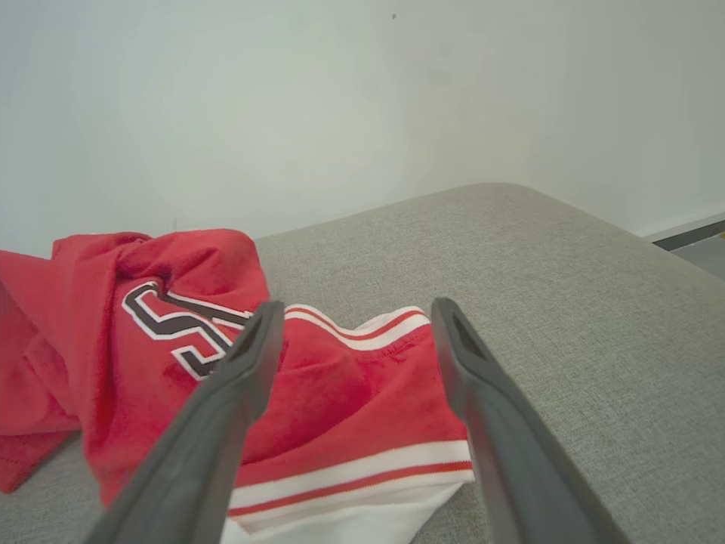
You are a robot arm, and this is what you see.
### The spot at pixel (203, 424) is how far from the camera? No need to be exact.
3 inches.

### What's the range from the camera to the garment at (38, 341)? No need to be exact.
8 inches.

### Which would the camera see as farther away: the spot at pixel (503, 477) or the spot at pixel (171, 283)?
The spot at pixel (171, 283).

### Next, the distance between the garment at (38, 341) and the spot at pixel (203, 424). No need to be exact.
8 inches.

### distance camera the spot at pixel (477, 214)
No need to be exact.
16 inches.

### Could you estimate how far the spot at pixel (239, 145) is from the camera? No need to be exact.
22 inches.

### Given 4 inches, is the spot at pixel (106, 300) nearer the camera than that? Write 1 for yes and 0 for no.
0

